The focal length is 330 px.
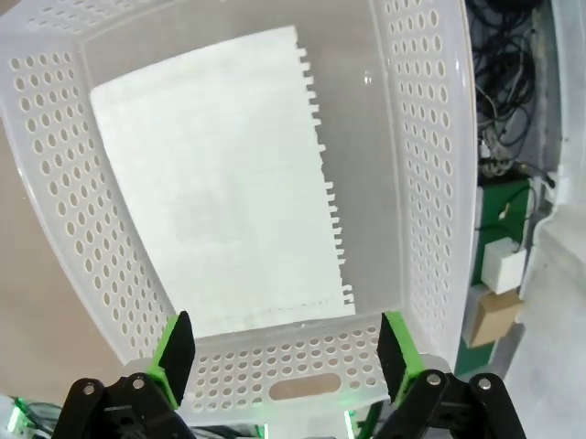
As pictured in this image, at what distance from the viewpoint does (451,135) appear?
0.454 ft

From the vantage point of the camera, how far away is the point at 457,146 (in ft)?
0.449

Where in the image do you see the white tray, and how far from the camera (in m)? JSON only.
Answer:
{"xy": [430, 183], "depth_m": 0.175}

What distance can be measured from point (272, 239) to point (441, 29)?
165 mm

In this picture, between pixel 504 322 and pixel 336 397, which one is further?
pixel 504 322

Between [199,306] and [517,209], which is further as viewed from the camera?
[517,209]

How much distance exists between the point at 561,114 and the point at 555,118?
4.2cm

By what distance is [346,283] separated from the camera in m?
0.250

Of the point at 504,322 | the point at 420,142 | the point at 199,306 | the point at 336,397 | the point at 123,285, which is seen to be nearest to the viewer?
the point at 420,142

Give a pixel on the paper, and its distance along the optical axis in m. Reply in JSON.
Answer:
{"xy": [219, 183], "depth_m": 0.206}

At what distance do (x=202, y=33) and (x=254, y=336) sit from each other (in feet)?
0.750

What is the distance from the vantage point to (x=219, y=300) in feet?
0.815

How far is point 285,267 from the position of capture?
0.781 feet

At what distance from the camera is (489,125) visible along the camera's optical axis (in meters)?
1.076

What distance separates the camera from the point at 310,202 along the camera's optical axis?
0.217 meters

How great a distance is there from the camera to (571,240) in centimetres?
102.5

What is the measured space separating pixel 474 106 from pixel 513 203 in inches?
46.01

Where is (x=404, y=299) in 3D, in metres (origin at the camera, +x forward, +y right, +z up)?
(0.261, 0.092, -0.060)

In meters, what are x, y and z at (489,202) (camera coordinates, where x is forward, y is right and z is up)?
(1.039, 0.695, 0.085)
